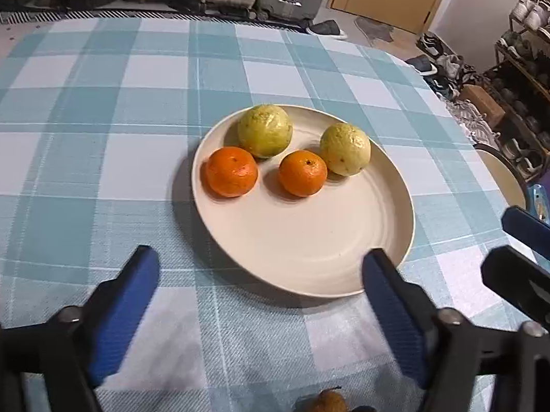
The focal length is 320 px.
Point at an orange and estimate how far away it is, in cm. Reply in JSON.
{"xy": [301, 174], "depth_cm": 29.0}
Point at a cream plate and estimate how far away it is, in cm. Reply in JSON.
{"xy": [301, 246], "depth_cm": 27.6}
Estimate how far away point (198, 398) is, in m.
0.17
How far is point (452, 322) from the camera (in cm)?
6.7
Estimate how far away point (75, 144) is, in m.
0.29
